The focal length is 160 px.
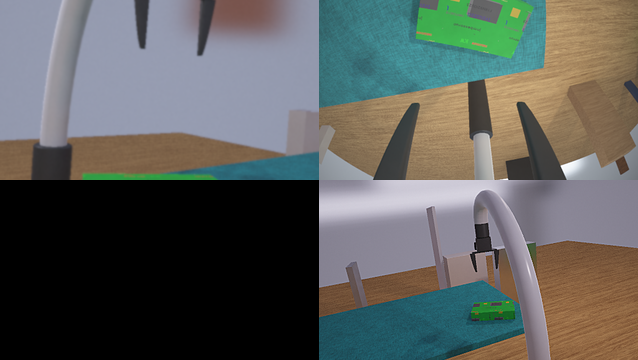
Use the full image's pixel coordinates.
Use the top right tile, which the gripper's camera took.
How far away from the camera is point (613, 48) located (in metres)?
1.156

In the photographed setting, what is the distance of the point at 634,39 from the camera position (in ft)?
3.549

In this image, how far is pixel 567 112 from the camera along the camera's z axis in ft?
5.868

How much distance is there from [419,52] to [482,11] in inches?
6.95

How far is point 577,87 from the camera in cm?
141.3

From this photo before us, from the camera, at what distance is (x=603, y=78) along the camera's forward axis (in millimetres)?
1432

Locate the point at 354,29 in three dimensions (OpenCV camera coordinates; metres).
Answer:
(-0.295, -0.140, 0.269)

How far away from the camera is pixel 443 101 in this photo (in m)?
1.452

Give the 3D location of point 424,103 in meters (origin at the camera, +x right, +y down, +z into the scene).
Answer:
(-0.522, 0.136, 1.457)

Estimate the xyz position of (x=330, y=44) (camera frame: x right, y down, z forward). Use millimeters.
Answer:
(-402, -118, 279)

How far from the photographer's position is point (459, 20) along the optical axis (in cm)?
25.5

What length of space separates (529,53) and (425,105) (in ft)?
4.300

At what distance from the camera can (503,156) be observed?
2.545 metres

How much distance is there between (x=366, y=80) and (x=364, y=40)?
13.6cm

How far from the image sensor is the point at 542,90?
1460 millimetres

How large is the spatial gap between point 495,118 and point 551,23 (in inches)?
44.09
